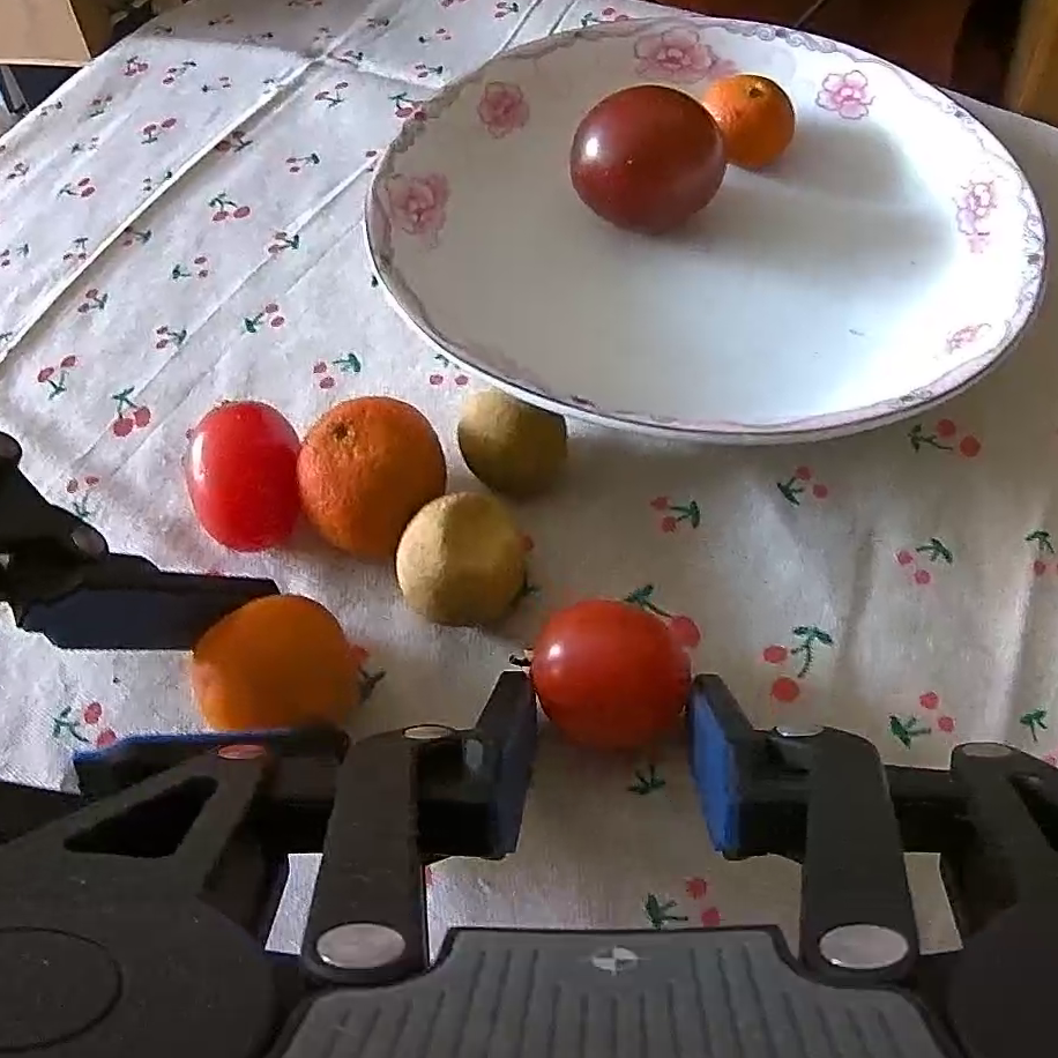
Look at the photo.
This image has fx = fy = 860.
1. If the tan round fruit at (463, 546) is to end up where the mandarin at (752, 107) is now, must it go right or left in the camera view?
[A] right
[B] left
[A]
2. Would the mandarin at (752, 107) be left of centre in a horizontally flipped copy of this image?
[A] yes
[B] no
[A]
